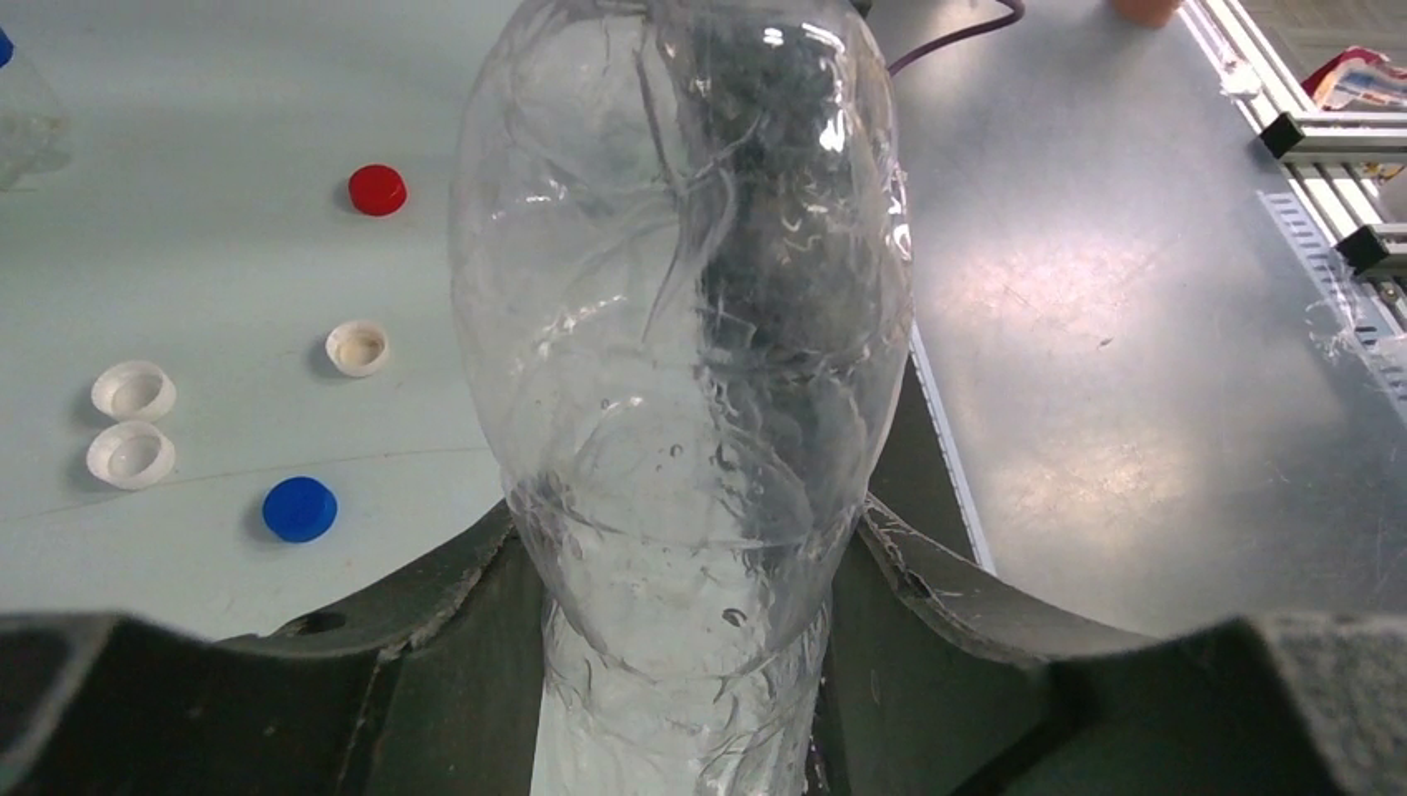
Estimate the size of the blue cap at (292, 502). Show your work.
Actual size ≈ 3.1 cm
Edges: (277, 486), (322, 532)
Size in the image = √((322 - 277)² + (532 - 486)²) = 64 px
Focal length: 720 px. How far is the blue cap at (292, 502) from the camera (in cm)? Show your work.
Distance = focal length · actual size / size in the image = 720 · 3.1 / 64 = 34.9 cm
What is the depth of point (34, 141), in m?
0.406
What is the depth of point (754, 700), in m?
0.111
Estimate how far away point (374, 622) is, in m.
0.072
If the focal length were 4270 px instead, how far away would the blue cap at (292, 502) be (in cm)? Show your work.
Distance = focal length · actual size / size in the image = 4270 · 3.1 / 64 = 206.8 cm
